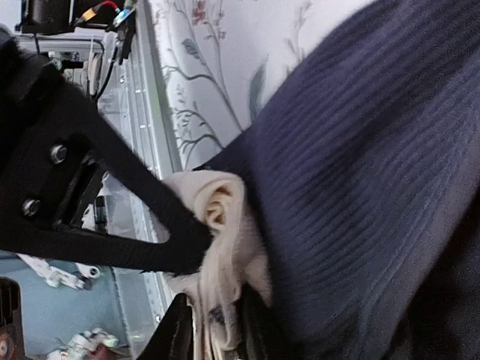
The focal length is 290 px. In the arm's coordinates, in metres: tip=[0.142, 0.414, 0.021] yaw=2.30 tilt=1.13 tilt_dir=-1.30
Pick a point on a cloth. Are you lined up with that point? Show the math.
Cloth: pixel (235, 261)
Spot straight below the gripper: (217, 303)
Gap right in the image ≈ 0.009 m
Gap up in the image ≈ 0.019 m
Image right, in the arm's axes = (cos(yaw), sin(yaw)) = (cos(2.30), sin(2.30)) = (-0.666, 0.746)
Image up, in the arm's axes = (-sin(yaw), cos(yaw)) = (-0.746, -0.666)
Move = gap right × image right + gap up × image up = 0.009 × (-0.666, 0.746) + 0.019 × (-0.746, -0.666) = (-0.020, -0.006) m
Goal = tip + move = (0.142, 0.414) + (-0.020, -0.006) = (0.122, 0.408) m
Length of the move = √((-0.020)² + (-0.006)²) = 0.021 m
Lined up (within 0.02 m)? 0.021 ≥ 0.02, so no
